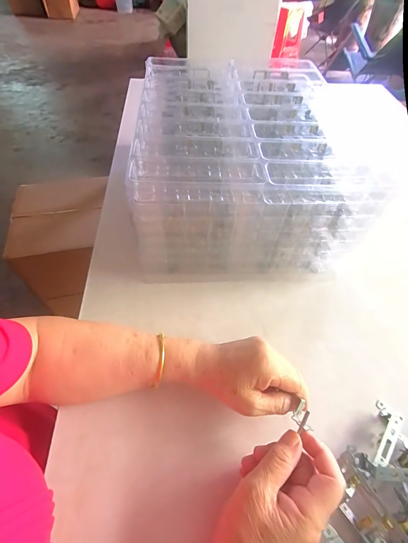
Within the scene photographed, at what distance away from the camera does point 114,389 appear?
325mm

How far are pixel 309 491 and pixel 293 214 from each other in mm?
301

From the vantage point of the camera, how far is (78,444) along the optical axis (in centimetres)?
32.0

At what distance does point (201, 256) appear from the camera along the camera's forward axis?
0.433m

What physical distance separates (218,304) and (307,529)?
0.275 metres

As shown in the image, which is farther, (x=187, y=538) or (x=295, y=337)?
(x=295, y=337)

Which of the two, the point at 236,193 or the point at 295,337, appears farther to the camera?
the point at 295,337

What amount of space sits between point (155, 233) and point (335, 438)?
0.346 m

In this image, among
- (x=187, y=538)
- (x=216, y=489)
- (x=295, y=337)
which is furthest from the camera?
(x=295, y=337)

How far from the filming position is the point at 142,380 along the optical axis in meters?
0.319

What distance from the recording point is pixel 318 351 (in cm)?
40.0

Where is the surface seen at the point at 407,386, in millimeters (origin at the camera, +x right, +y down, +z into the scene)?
(280, 159, 373)

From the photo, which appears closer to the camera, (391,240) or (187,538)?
(187,538)

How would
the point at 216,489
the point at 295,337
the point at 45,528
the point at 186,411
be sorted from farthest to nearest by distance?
the point at 295,337, the point at 186,411, the point at 216,489, the point at 45,528

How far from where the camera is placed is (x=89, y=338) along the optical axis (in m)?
0.330

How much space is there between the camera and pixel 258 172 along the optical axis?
364 millimetres

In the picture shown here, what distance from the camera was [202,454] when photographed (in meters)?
0.324

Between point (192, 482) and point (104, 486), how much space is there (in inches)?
3.86

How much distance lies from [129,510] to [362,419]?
11.60 inches

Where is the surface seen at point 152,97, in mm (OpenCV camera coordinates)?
(-98, -333, 516)

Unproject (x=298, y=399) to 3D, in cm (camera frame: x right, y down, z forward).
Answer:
(10.5, 14.2, 29.9)

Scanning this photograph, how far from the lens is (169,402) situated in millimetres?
351

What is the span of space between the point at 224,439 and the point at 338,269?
33.4cm
